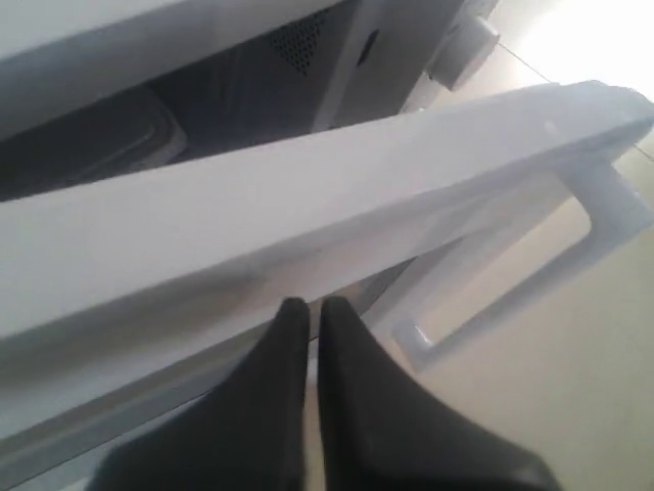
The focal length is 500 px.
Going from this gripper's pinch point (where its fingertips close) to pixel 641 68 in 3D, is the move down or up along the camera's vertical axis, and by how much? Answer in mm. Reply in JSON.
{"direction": "up", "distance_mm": 268}

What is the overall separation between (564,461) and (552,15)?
2.201ft

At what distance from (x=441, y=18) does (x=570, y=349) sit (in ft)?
1.08

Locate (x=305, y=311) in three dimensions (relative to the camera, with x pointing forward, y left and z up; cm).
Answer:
(11.1, 0.4, -1.9)

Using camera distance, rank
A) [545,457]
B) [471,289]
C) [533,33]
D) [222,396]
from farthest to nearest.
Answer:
[533,33]
[471,289]
[545,457]
[222,396]

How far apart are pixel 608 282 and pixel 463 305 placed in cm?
17.0

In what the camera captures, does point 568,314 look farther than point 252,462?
Yes

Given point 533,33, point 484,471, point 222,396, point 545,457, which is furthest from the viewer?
point 533,33

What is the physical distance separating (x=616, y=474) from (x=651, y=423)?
0.208 feet

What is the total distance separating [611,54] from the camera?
0.77m

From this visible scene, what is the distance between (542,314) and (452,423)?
42.3 centimetres

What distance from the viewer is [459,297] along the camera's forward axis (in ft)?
1.42

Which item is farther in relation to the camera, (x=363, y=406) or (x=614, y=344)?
(x=614, y=344)

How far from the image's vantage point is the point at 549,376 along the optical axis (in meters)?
0.41

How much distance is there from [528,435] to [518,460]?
37.5 cm

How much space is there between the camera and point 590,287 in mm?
482

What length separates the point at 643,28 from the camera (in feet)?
2.82

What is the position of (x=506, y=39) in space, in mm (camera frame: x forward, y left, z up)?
(708, -253, 256)

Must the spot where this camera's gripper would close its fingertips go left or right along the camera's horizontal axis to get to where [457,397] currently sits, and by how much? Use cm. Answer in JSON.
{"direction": "right", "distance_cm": 9.8}

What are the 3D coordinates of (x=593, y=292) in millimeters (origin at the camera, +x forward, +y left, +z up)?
(481, -254, -65)

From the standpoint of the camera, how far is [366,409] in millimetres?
70

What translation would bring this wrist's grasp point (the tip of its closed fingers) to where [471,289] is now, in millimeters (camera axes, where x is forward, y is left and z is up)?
(320, -126, -27)

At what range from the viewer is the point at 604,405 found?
0.41m

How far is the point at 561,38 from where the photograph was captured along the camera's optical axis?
0.76m

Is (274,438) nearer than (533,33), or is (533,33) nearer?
(274,438)

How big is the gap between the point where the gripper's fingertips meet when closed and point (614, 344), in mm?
426

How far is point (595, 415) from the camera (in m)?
0.40
